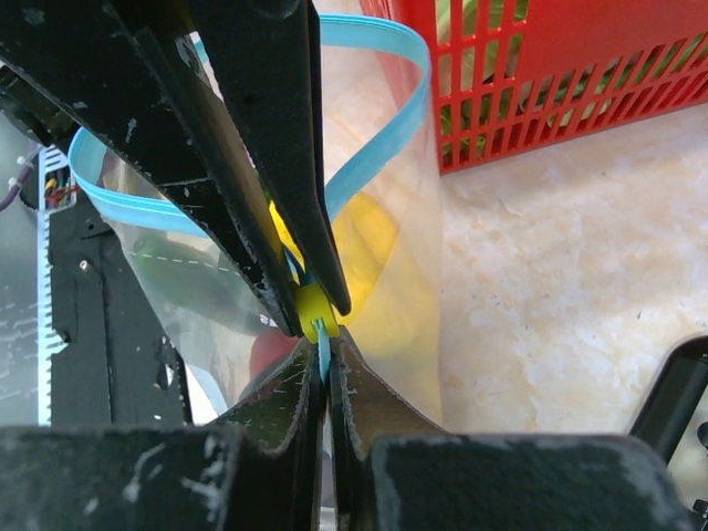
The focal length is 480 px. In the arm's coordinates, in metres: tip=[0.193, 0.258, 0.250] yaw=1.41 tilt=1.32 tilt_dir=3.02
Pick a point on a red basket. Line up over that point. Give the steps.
Red basket: at (560, 69)
Spot straight below the gripper: (328, 334)
Offset right in the image ≈ 0.142 m
Offset up in the image ≈ 0.219 m
Image right, in the arm's axes = (cos(yaw), sin(yaw)) = (cos(1.41), sin(1.41)) = (0.160, 0.987)
Image up, in the arm's axes = (-sin(yaw), cos(yaw)) = (-0.987, 0.160)
Move = offset right × image right + offset up × image up = 0.142 × (0.160, 0.987) + 0.219 × (-0.987, 0.160) = (-0.193, 0.175) m
Goal = tip + move = (0.193, 0.258) + (-0.193, 0.175) = (0.000, 0.433) m
Distance to move = √((-0.193)² + 0.175²) = 0.261 m
Lined up before the move (within 0.02 m)? 0.261 ≥ 0.02, so no
